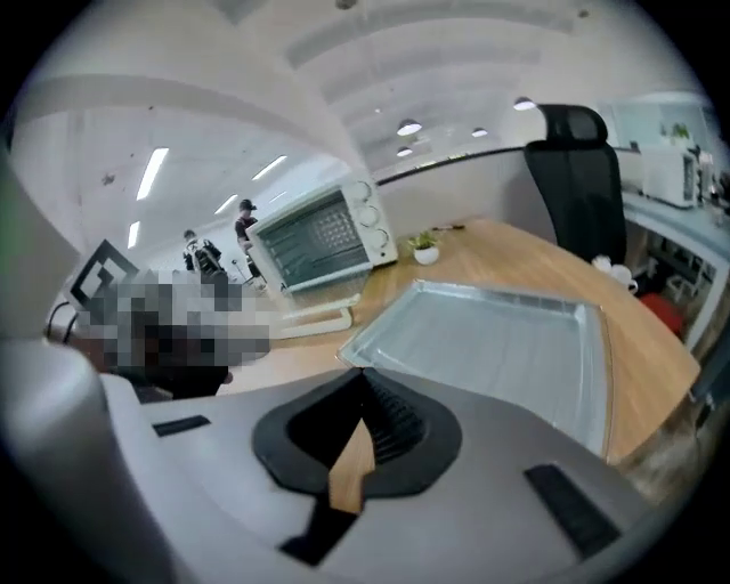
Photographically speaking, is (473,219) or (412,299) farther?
(473,219)

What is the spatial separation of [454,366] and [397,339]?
0.303ft

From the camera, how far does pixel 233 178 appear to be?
3.659 metres

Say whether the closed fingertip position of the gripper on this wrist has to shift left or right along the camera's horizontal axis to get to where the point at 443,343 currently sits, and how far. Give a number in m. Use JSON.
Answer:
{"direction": "right", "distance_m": 0.112}

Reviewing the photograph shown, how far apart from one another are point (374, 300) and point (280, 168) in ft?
18.139

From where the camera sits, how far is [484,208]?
60.1cm

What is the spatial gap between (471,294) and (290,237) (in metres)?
0.656

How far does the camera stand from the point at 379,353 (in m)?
0.239

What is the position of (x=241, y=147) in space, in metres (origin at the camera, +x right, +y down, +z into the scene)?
(-2.830, -3.147, 2.814)

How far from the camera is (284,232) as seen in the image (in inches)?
24.68

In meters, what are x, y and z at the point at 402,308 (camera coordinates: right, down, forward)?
(0.069, 0.044, 0.305)

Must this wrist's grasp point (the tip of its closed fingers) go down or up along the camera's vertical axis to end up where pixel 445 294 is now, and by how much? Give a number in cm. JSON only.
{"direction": "up", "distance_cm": 3.4}

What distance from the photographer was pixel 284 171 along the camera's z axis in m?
4.134

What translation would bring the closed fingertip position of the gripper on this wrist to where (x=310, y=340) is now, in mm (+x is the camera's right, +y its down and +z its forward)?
(-98, 58, 214)

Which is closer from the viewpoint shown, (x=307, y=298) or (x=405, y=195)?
(x=307, y=298)

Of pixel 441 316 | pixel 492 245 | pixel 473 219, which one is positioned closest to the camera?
pixel 441 316

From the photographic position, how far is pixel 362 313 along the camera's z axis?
34.3cm

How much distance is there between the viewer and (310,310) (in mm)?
322

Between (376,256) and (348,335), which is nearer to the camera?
(348,335)

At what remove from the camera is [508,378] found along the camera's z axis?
0.443ft

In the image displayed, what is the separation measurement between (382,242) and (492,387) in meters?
0.378

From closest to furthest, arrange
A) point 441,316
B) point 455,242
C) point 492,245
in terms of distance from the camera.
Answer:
1. point 441,316
2. point 492,245
3. point 455,242

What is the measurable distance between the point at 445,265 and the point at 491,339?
0.777 feet

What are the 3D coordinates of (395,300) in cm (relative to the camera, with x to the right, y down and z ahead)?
(5.9, 3.1, 31.8)

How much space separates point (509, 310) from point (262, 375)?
0.425m

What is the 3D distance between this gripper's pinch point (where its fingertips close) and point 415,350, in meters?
0.141

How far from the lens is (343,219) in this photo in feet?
2.190
